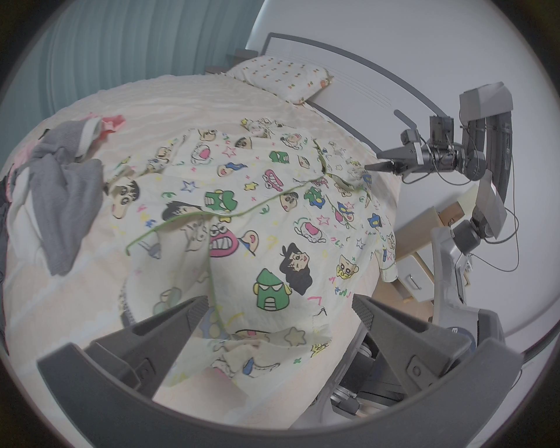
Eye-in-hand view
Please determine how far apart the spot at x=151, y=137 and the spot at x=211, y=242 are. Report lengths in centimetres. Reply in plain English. Straight line: 28.4 cm.
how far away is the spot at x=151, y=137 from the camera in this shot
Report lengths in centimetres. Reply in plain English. The camera is 23.0 cm from the spot at x=151, y=137.
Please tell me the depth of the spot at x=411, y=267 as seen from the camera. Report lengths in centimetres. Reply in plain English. The spot at x=411, y=267 sits about 64.5 cm away.
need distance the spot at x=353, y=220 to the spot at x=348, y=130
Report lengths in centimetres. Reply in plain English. Approximately 81.0 cm.
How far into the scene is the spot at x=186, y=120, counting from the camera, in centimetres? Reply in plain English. It's about 29.3 cm away.
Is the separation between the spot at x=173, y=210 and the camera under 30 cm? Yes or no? yes
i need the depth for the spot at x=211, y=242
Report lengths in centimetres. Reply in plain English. Maybe 16.8 cm.
